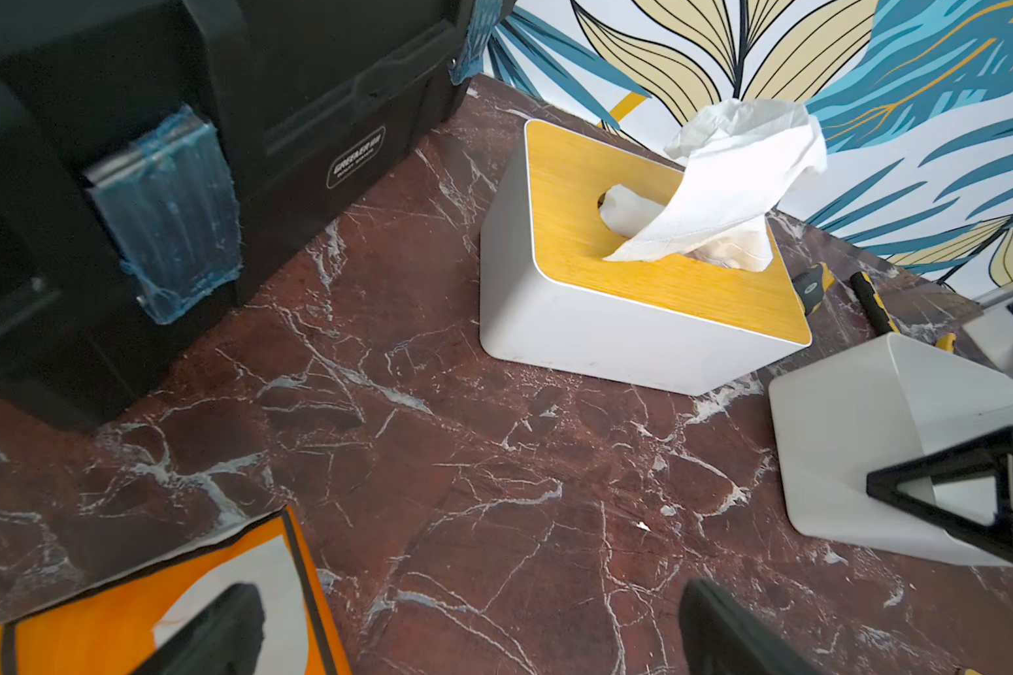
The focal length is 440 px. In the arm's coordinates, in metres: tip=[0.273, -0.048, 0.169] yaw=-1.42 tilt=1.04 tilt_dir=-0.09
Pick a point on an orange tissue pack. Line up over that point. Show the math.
Orange tissue pack: at (74, 638)
Spot straight below the gripper: (352, 612)
Gap right in the image ≈ -0.092 m
Gap up in the image ≈ -0.007 m
Image right, in the arm's axes = (cos(yaw), sin(yaw)) = (cos(-1.42), sin(-1.42)) = (0.150, -0.989)
Image up, in the arm's axes = (-sin(yaw), cos(yaw)) = (0.989, 0.150)
Move = gap right × image right + gap up × image up = -0.092 × (0.150, -0.989) + (-0.007) × (0.989, 0.150) = (-0.021, 0.090) m
Goal = tip + move = (0.273, -0.048) + (-0.021, 0.090) = (0.252, 0.042) m
Distance to move = √((-0.021)² + 0.090²) = 0.092 m
Lined up to begin with (within 0.02 m)? 0.092 ≥ 0.02, so no
